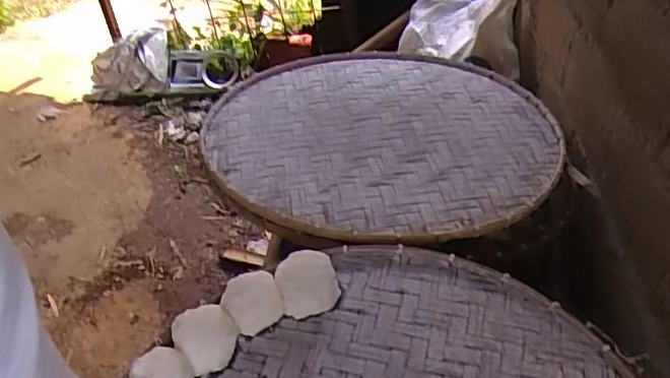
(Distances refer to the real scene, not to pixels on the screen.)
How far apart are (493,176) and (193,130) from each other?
124.5 centimetres

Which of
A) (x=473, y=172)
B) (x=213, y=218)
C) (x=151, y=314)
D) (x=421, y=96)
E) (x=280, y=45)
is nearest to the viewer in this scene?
(x=473, y=172)

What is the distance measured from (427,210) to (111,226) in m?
1.140

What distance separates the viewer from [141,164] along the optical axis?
1.882 m

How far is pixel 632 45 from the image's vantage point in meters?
0.955

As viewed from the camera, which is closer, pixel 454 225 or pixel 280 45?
pixel 454 225

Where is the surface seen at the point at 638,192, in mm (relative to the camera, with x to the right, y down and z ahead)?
(496, 6, 936)

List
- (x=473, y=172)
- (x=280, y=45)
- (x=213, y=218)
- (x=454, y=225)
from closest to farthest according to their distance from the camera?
(x=454, y=225), (x=473, y=172), (x=213, y=218), (x=280, y=45)

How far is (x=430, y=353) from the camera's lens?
0.754 metres

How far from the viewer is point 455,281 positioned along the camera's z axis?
82.2 cm

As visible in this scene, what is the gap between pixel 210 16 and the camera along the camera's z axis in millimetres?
2038

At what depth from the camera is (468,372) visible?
73.3 cm

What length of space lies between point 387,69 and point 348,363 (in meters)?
0.776

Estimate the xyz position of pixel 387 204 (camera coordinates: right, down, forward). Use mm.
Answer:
(87, 26, 947)

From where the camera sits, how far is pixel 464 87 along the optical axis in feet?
4.115

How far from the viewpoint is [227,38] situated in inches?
81.04

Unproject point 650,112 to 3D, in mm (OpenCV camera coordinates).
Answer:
(478, -116, 868)

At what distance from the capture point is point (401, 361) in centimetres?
74.9

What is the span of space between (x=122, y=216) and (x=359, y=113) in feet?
3.117

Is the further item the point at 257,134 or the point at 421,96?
the point at 421,96

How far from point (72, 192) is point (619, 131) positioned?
62.53 inches

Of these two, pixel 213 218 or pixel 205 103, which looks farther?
pixel 205 103

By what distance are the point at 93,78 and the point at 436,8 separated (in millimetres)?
1304
